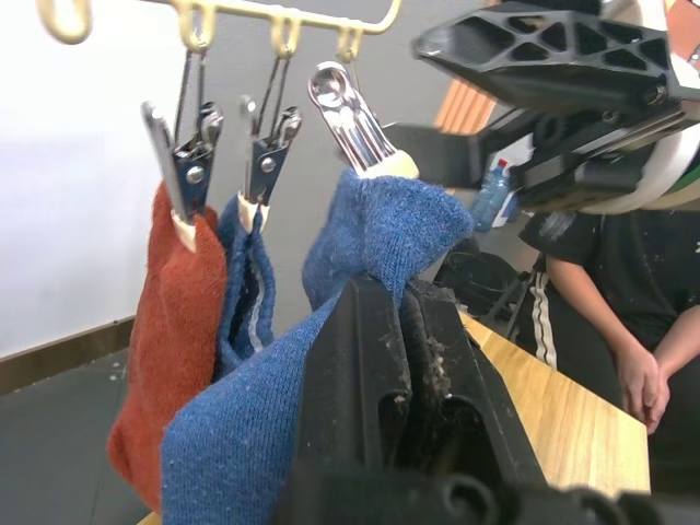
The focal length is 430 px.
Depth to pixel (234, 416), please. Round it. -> 9 centimeters
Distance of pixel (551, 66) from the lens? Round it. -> 10 centimeters
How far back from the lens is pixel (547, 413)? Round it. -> 46 centimeters
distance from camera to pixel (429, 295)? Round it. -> 9 centimeters
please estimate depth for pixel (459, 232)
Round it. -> 10 centimeters
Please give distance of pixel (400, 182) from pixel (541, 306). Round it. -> 93 centimeters
